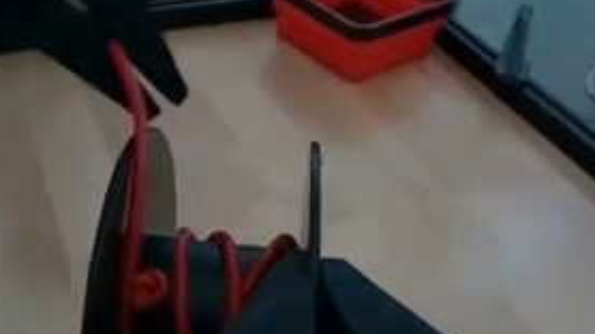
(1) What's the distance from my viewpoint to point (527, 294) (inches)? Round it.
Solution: 16 inches
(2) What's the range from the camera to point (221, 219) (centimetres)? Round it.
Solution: 41 centimetres
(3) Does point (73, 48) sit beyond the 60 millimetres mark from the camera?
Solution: yes
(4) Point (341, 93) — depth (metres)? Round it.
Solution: 0.53 metres
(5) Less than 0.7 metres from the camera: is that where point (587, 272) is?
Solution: yes
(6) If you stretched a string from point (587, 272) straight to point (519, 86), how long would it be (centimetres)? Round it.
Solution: 17 centimetres
